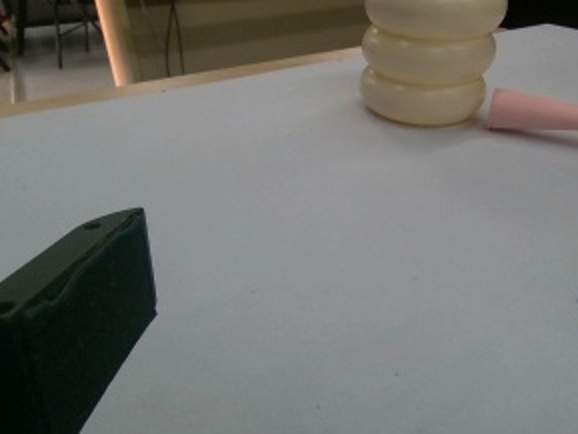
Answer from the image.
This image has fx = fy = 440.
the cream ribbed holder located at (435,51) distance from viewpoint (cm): 29.8
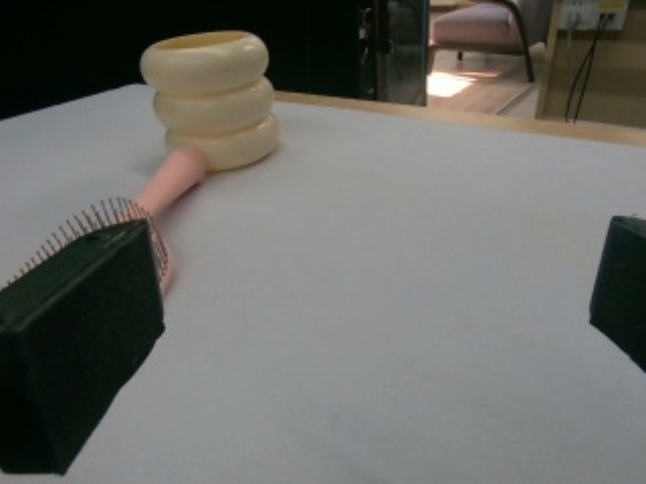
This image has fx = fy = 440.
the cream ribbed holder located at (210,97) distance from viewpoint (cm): 35.0
